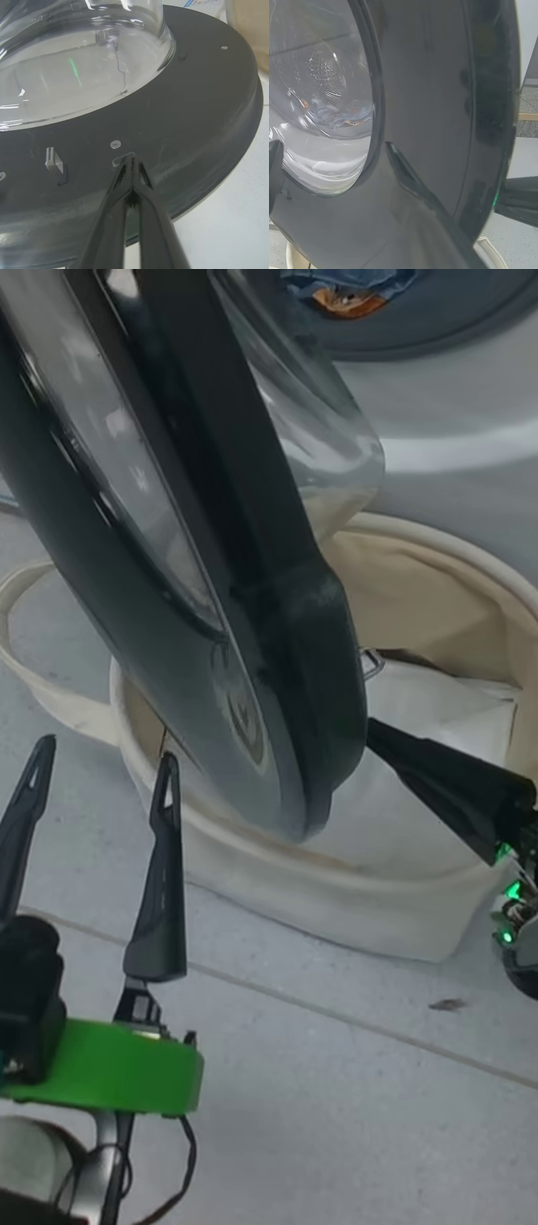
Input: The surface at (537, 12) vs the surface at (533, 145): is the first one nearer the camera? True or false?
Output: true
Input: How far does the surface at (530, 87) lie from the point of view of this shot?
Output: about 150 cm
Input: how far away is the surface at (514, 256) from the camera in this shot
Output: about 70 cm
